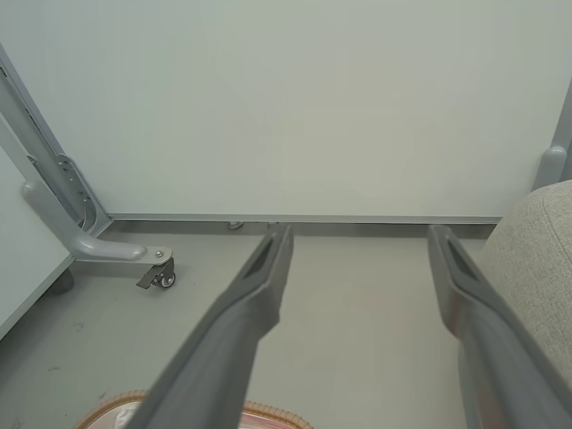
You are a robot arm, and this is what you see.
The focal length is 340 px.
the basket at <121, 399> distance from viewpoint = 42 cm
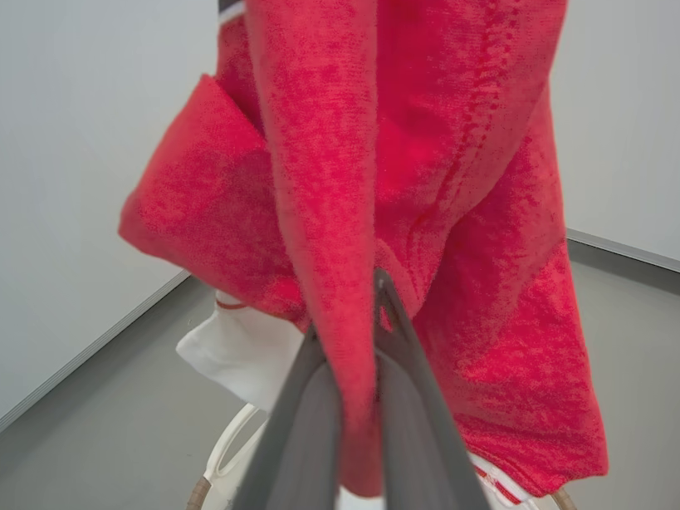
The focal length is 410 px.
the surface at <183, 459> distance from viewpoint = 52 cm
